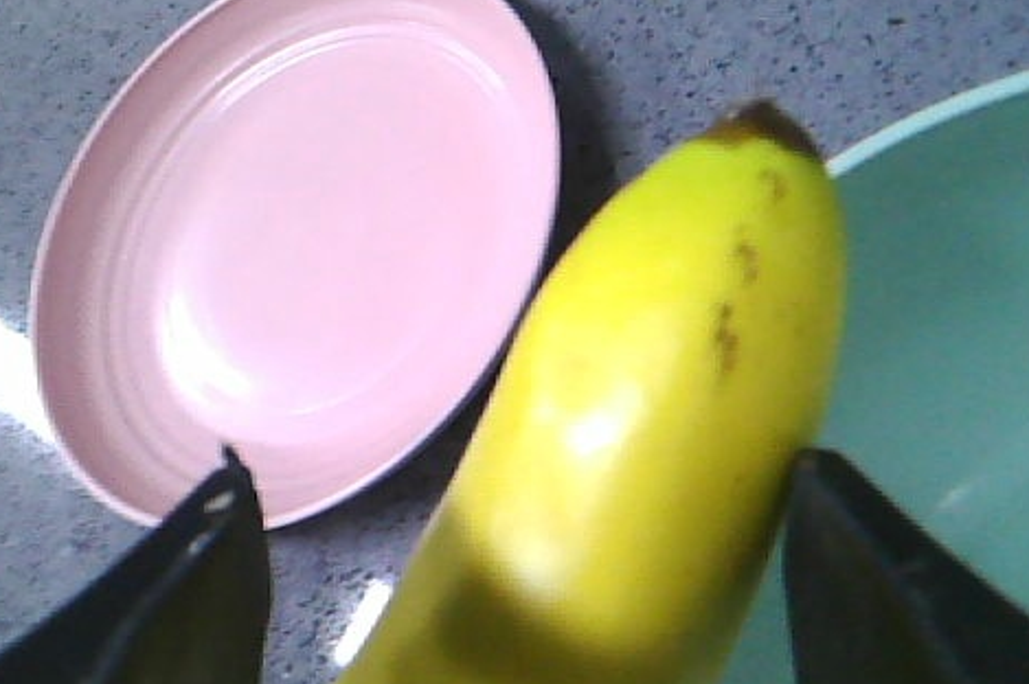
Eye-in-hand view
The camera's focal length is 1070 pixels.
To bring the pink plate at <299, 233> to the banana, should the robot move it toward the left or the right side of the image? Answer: right
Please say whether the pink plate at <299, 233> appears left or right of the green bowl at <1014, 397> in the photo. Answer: left
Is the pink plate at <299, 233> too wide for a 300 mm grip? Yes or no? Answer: no
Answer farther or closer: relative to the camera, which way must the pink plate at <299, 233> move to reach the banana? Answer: closer
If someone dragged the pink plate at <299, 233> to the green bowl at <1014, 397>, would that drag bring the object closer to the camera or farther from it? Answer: closer
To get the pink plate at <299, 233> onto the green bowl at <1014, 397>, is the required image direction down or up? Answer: down
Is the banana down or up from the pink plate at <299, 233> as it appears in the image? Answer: down
